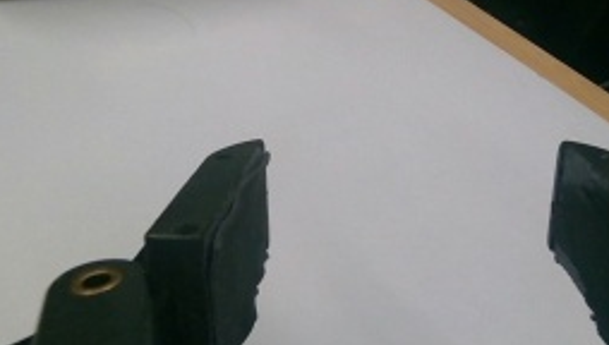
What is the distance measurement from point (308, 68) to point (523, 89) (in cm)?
17.4

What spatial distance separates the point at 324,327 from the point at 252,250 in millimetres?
130

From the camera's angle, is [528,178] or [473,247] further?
[528,178]

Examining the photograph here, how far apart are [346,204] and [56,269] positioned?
125mm

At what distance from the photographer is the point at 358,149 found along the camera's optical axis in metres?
0.291

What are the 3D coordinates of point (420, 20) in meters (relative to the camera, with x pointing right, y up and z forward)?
(0.100, 0.130, 0.431)

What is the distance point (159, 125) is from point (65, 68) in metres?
0.063

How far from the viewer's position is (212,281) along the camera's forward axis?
7.2 cm

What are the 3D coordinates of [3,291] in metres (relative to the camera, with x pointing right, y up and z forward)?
(-0.103, -0.041, 0.196)

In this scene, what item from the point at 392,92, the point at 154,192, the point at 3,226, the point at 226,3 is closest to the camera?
the point at 3,226

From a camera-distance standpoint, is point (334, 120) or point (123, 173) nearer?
point (123, 173)

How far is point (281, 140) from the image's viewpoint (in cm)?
28.2

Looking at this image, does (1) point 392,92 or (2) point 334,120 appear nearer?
(2) point 334,120

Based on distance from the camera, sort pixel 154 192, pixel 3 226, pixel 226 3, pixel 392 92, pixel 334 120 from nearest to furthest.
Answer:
pixel 3 226 → pixel 154 192 → pixel 334 120 → pixel 392 92 → pixel 226 3

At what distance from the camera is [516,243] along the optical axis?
265 millimetres

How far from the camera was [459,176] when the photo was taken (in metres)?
0.294

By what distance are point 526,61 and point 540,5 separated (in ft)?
4.864

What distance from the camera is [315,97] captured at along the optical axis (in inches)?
12.50

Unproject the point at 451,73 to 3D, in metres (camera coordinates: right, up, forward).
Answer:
(0.111, 0.075, 0.378)

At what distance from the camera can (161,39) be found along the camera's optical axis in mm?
325

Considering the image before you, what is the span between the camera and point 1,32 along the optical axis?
0.971 feet

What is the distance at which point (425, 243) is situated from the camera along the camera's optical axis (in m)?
0.252

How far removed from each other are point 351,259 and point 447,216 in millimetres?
64
